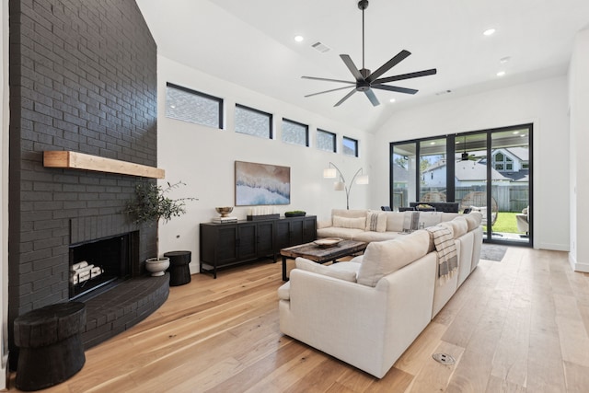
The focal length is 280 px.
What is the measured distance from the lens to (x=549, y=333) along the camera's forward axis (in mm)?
2459

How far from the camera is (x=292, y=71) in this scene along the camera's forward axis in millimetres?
5242

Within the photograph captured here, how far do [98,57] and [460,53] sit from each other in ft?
18.0

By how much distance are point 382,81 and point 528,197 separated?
5.55m

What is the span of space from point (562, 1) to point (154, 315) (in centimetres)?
622

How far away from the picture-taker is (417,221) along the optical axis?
5660mm

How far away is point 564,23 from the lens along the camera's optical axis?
4.13m

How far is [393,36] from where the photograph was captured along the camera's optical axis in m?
4.31

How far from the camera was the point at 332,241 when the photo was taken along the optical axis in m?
4.29

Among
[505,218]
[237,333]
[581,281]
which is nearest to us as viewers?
[237,333]

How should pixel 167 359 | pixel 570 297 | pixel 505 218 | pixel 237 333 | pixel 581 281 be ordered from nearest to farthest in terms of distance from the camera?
pixel 167 359 → pixel 237 333 → pixel 570 297 → pixel 581 281 → pixel 505 218

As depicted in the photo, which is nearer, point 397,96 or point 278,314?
point 278,314

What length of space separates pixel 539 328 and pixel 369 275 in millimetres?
1940

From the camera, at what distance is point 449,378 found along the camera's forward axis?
1.87 m

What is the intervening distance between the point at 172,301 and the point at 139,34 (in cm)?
322

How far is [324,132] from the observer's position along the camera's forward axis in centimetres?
729

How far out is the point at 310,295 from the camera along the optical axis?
7.11 ft

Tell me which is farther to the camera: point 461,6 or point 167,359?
point 461,6

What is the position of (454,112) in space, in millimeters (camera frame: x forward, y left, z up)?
(7426, -4253, 2231)

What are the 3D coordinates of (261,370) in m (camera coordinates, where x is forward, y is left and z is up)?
(1.96, 0.23, -1.22)

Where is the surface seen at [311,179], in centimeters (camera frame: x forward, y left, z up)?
(672, -41, 40)

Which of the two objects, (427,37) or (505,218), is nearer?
(427,37)

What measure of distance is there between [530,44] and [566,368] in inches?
199
